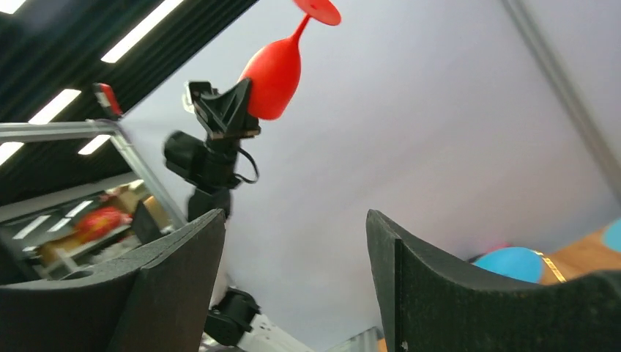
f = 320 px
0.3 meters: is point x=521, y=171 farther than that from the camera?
yep
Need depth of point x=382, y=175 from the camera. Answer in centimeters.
84.1 centimeters
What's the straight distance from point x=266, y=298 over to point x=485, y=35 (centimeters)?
92.1 centimeters
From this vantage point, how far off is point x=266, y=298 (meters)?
0.956 meters
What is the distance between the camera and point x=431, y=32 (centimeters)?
75.6 centimeters
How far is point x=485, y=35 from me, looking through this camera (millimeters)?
742 millimeters
